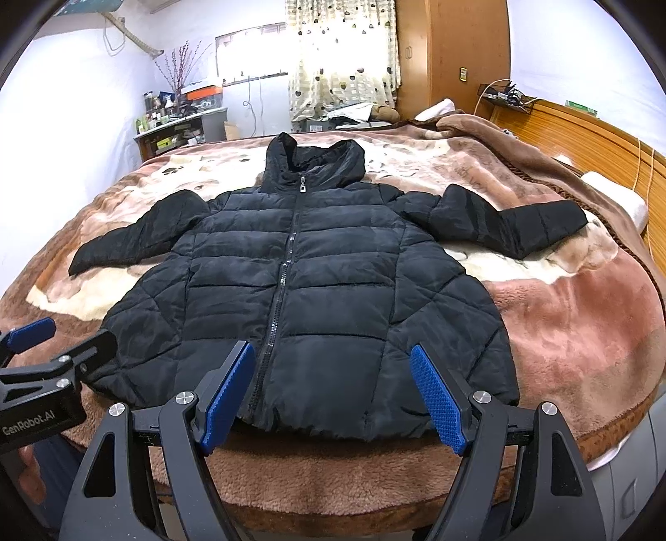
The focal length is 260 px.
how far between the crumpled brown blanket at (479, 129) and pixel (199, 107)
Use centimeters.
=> about 201.0 cm
